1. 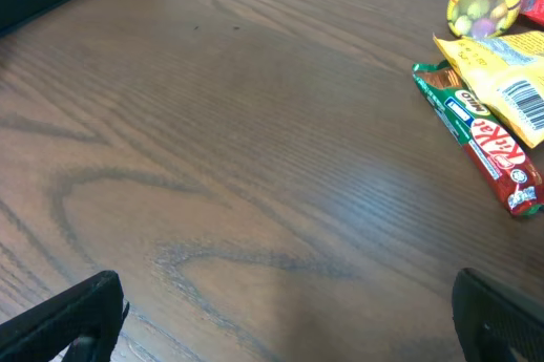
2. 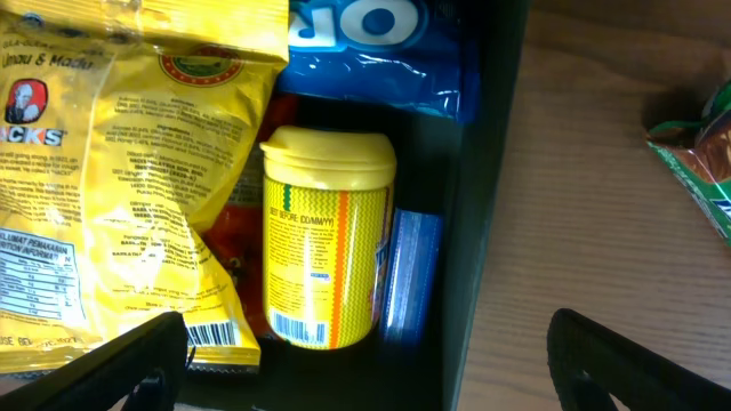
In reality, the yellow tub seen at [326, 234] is 2.0 inches wide.
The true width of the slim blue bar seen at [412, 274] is 0.7 inches.
